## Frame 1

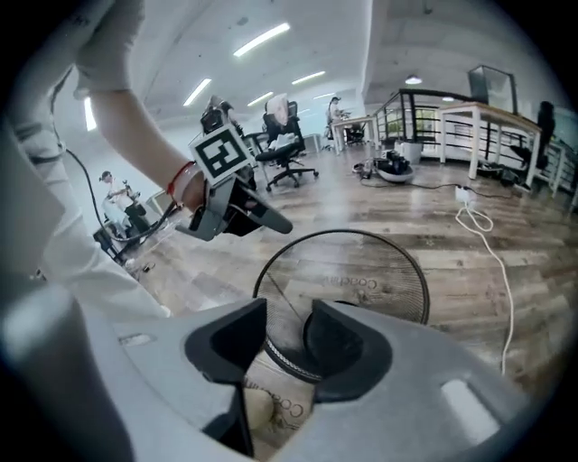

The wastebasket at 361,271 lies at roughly 0.457 m from the camera.
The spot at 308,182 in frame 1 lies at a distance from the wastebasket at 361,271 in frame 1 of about 1.320 m.
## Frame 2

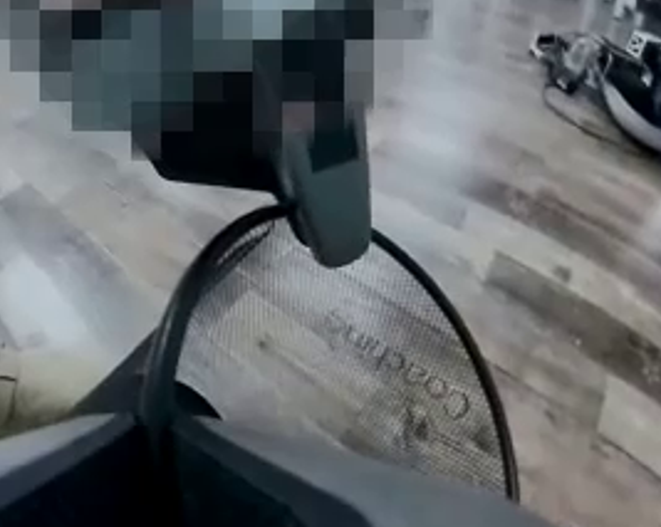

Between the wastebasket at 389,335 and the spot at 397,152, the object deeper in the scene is the spot at 397,152.
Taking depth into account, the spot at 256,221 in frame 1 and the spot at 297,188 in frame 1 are 1.362 m apart.
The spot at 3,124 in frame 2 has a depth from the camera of 0.774 m.
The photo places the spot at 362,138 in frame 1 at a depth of 3.760 m.
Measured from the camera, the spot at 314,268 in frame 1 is 0.535 m away.
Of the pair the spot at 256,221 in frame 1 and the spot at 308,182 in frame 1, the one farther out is the spot at 308,182 in frame 1.
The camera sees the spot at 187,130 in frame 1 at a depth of 3.112 m.
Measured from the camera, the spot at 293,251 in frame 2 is 0.592 m away.
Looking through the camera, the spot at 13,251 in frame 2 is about 0.502 m away.
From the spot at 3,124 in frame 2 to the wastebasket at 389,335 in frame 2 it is 1.180 m.
